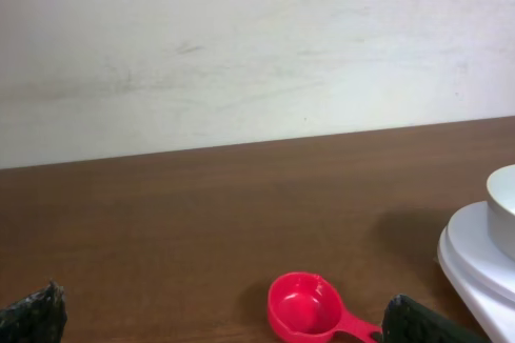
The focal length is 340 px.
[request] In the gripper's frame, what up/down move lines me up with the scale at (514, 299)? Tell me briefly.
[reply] Shift 11 centimeters down.
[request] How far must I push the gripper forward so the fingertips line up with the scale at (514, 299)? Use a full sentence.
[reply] Measured along the approach axis, the fingertips are short of the scale at (514, 299) by 12 centimeters.
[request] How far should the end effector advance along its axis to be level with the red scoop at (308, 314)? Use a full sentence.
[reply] The fingertips would draw even with the red scoop at (308, 314) after a forward move of 14 centimeters.
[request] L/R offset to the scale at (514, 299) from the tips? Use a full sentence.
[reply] The left-right offset of the scale at (514, 299) with respect to the end effector is 21 centimeters to the right.
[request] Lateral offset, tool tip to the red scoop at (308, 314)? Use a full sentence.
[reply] The lateral offset of the red scoop at (308, 314) from the gripper fingertips is 7 centimeters to the right.
